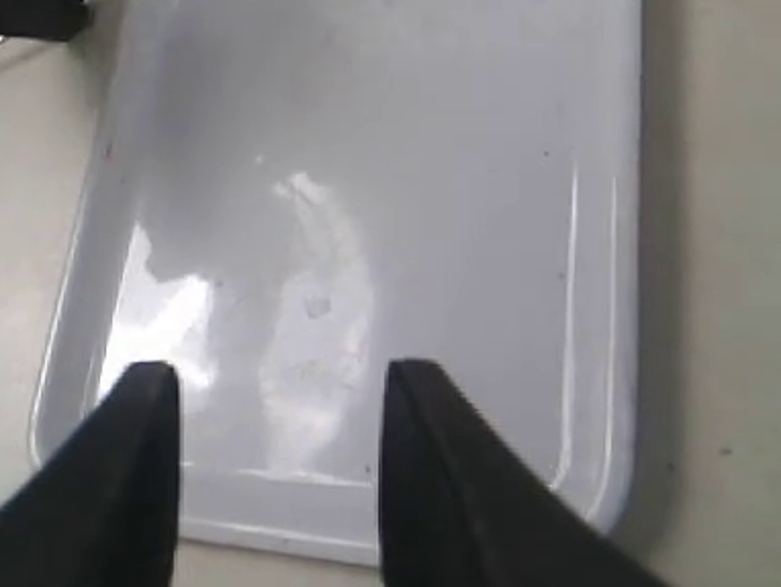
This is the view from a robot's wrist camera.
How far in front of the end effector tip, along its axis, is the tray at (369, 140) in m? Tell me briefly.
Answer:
0.197 m along the approach axis.
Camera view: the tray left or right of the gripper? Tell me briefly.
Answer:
Right, that's it.
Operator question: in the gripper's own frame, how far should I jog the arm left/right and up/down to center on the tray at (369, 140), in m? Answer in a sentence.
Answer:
It's 0.029 m to the right and 0.031 m down.
